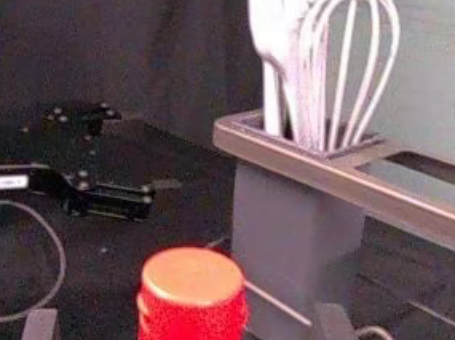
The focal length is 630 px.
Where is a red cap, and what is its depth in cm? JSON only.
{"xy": [192, 310], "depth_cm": 16.5}
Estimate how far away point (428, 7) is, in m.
0.828
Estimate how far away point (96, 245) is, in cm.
51.6
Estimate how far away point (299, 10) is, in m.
0.319
